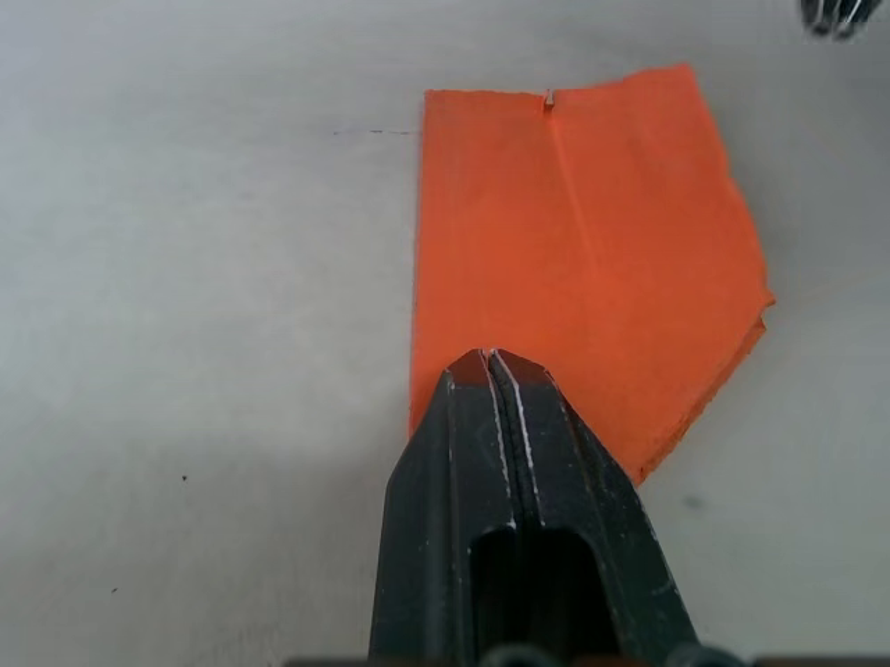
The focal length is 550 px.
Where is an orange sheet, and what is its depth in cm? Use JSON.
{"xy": [588, 246], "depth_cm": 11.9}
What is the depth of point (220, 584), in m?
0.081
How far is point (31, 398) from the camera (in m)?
0.097
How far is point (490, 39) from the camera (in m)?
0.167
